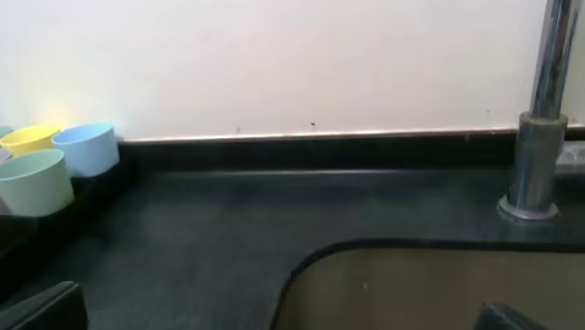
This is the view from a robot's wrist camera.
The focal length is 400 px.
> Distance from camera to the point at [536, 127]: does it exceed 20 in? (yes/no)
No
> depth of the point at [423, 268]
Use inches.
About 13.4 in
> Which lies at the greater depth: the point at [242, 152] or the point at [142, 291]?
The point at [242, 152]
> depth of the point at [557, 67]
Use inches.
About 13.3 in
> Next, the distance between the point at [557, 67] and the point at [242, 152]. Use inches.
About 13.6 in
